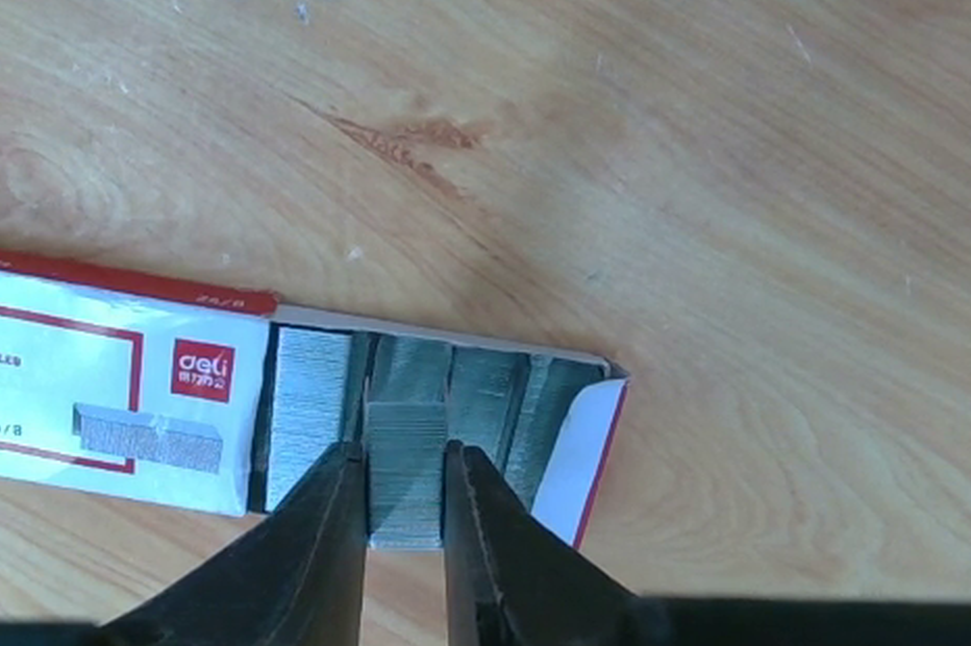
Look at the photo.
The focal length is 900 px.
- Operator check: the white-and-red staple box at (x=59, y=378) left or right of TCP? Answer in a sentence.
- To line up with the white-and-red staple box at (x=59, y=378), the gripper must shift left.
- Along the approach direction, how far must the gripper still advance to reach the white-and-red staple box at (x=59, y=378) (cm)? Answer in a sentence.
- The forward offset of the white-and-red staple box at (x=59, y=378) from the gripper's fingertips along the tool axis is 1.2 centimetres.
